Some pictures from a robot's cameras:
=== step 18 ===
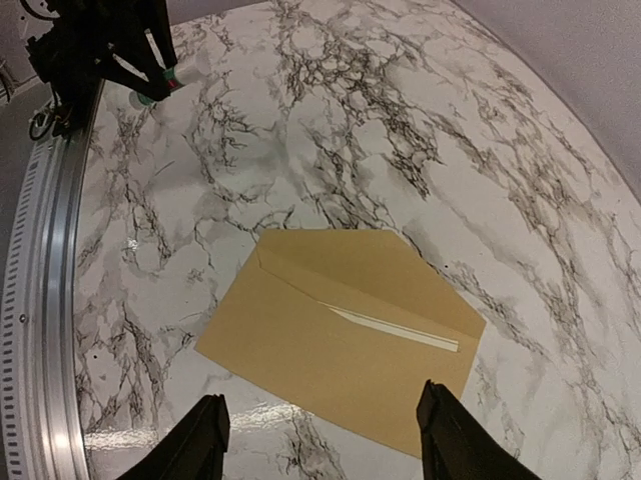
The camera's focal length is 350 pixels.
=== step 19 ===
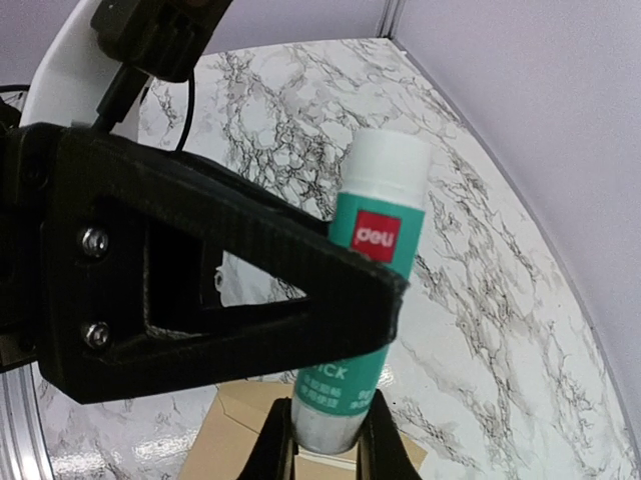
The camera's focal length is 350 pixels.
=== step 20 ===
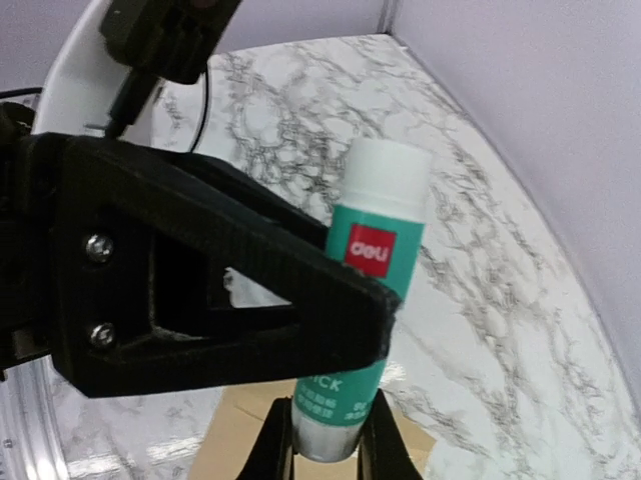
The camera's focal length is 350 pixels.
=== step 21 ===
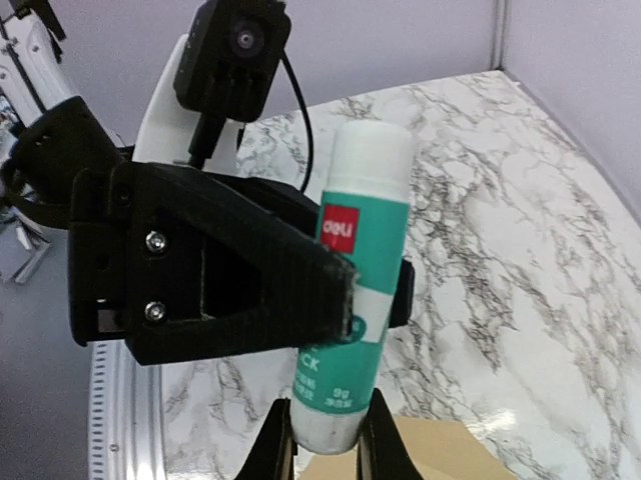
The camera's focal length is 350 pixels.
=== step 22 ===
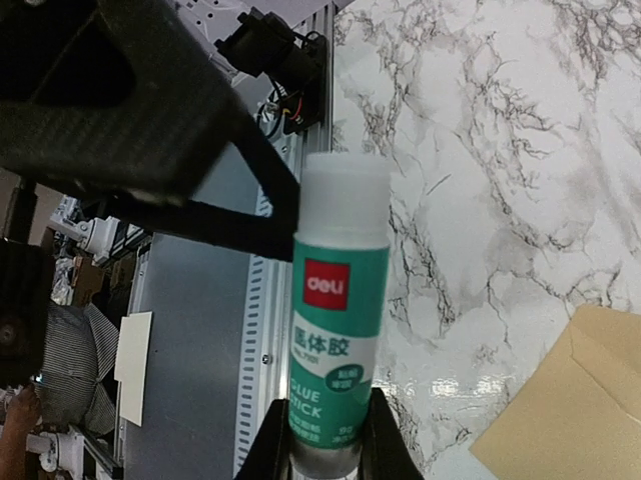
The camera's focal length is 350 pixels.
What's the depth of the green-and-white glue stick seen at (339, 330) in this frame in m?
Looks like 0.063 meters.
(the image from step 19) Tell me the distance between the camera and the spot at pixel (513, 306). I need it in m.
Maybe 0.392 meters.
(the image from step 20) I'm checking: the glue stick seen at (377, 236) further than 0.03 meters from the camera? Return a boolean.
true
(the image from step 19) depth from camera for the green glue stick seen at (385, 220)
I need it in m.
Estimated at 0.065 meters.
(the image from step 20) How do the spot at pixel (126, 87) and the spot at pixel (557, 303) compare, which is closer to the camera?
The nearer one is the spot at pixel (126, 87).
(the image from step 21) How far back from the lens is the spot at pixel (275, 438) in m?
0.072 meters from the camera.
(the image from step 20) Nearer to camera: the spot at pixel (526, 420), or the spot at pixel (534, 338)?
The closer one is the spot at pixel (526, 420).
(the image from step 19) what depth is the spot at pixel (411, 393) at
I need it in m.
Roughly 0.328 meters.
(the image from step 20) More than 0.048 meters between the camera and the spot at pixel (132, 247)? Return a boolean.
true
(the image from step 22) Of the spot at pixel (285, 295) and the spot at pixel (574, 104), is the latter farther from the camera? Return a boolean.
false
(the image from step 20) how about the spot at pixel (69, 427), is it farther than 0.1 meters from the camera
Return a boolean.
true
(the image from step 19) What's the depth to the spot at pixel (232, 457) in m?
Looks like 0.275 meters.
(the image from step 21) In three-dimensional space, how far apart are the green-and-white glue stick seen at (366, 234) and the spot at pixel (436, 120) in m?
Somewhere around 0.572 meters.
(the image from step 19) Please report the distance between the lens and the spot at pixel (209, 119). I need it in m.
Roughly 0.475 meters from the viewpoint.
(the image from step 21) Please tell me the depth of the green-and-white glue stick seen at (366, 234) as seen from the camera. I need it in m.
The camera is 0.065 meters from the green-and-white glue stick seen at (366, 234).
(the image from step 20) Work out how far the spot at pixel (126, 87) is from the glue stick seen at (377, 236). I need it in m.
Somewhere around 0.087 meters.
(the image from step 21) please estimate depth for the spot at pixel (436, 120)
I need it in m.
It's roughly 0.557 meters from the lens.
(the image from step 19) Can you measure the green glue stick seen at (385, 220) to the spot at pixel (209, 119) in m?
About 0.474 meters.
